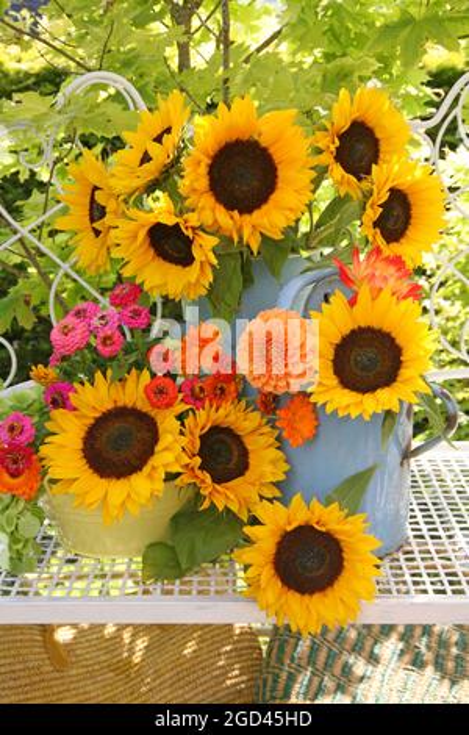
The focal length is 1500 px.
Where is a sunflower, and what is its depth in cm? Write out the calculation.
Pixel: (247, 172)
Edges: (249, 99), (252, 249)
Size in pixels = √((252 − 249)² + (249 − 99)²) = 150 px
Real size ≈ 14.8 cm
Depth = focal length × real size / size in pixels = 1500 × 14.8 / 150 = 148.0 cm
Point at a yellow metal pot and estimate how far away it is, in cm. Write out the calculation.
Pixel: (116, 534)
Edges: (57, 529), (193, 494)
Size in pixels = √((193 − 57)² + (529 − 494)²) = 140 px
Real size ≈ 14.6 cm
Depth = focal length × real size / size in pixels = 1500 × 14.6 / 140 = 156.4 cm
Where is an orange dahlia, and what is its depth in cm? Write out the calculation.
Pixel: (277, 352)
Edges: (274, 391), (282, 310)
Size in pixels = √((282 − 274)² + (391 − 310)²) = 81 px
Real size ≈ 8.1 cm
Depth = focal length × real size / size in pixels = 1500 × 8.1 / 81 = 150.0 cm
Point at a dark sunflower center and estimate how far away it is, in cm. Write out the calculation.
Pixel: (243, 175)
Edges: (239, 213), (246, 141)
Size in pixels = √((246 − 239)² + (213 − 141)²) = 72 px
Real size ≈ 7.1 cm
Depth = focal length × real size / size in pixels = 1500 × 7.1 / 72 = 147.9 cm
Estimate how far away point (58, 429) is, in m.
1.53
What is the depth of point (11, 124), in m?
1.80
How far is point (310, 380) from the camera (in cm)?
149.2
